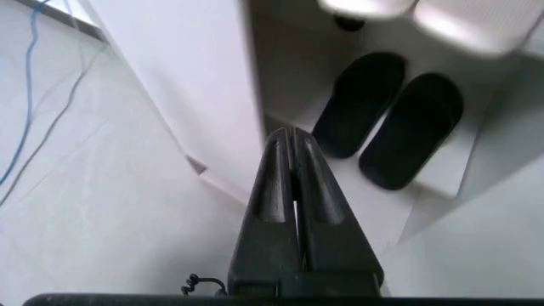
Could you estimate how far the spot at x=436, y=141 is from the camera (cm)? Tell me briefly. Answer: Approximately 40.2cm.
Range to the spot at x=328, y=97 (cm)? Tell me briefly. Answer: Around 50.1cm.
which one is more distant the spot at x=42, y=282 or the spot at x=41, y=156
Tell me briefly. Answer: The more distant is the spot at x=41, y=156.
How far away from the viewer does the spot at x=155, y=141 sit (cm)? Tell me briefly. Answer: I'd say 98.7cm.
